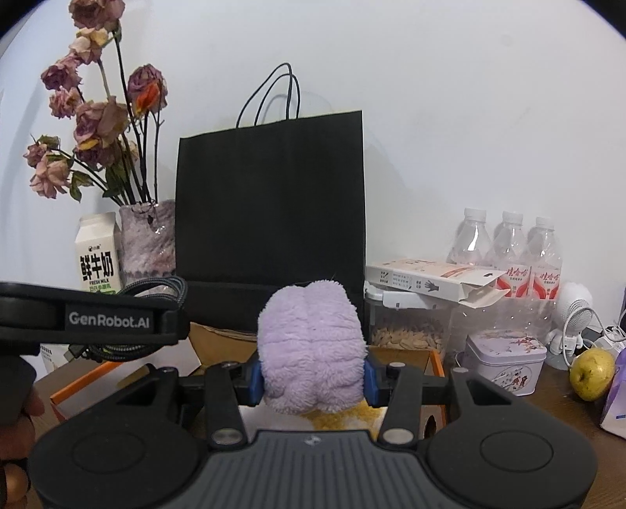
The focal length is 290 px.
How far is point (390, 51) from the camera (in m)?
0.34
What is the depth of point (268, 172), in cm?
31.5
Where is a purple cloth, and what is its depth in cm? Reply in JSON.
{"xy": [309, 340], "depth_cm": 11.9}
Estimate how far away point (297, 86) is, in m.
0.38
